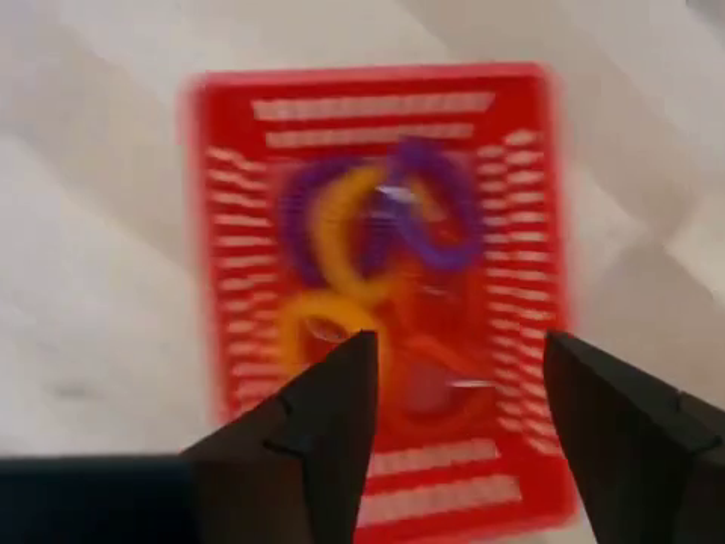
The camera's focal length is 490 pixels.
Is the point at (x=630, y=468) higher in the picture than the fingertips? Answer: no
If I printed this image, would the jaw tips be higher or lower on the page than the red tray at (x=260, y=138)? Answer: lower
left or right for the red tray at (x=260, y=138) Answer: left
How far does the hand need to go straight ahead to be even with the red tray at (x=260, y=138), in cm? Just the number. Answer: 10.2
